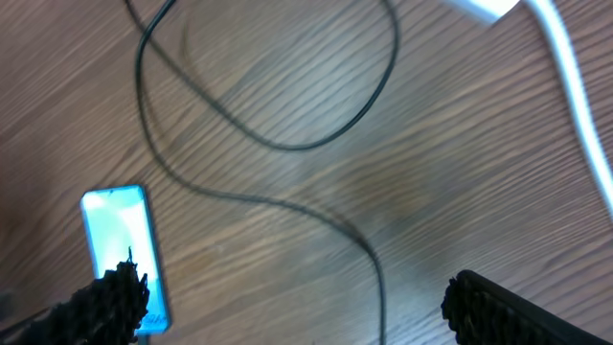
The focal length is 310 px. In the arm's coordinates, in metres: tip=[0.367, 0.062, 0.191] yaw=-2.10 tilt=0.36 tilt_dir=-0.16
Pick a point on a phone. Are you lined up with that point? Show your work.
Phone: at (118, 221)
Spot straight below the gripper: (332, 188)
Offset right in the picture ≈ -0.223 m
Offset up in the picture ≈ -0.041 m
Picture right, in the arm's axes = (cos(yaw), sin(yaw)) = (cos(-2.10), sin(-2.10)) = (-0.505, -0.863)
Picture up, in the arm's axes = (-sin(yaw), cos(yaw)) = (0.863, -0.505)
Move = offset right * picture right + offset up * picture up = -0.223 * (-0.505, -0.863) + (-0.041) * (0.863, -0.505) = (0.077, 0.213) m
Target = tip + move = (0.367, 0.062) + (0.077, 0.213) = (0.444, 0.275) m
Length of the move = sqrt(0.077^2 + 0.213^2) = 0.226 m
Lined up (within 0.02 m)? 0.226 >= 0.02, so no
